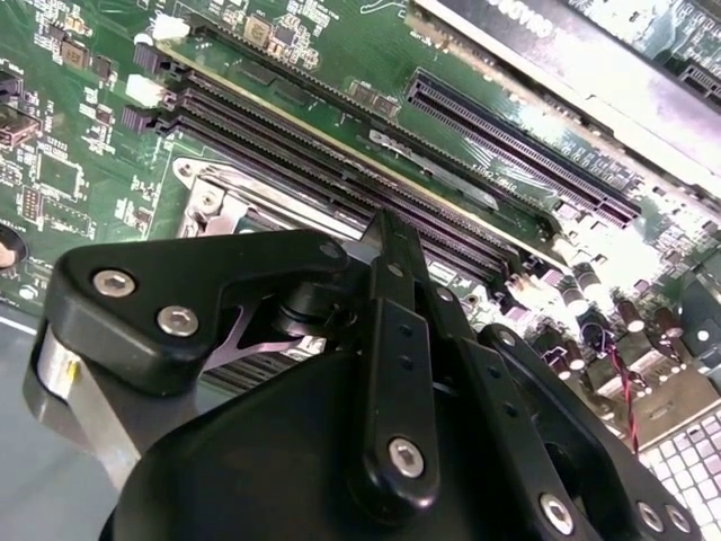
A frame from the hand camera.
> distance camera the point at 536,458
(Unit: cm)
It's roughly 7.5 cm from the lens.
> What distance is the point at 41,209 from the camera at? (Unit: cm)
18.6 cm.
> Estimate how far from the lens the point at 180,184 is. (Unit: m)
Roughly 0.172 m.
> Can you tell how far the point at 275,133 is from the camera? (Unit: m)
Close to 0.152 m.
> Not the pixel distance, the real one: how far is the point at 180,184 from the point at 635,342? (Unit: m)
I get 0.198 m.
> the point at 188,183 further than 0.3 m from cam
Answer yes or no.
no
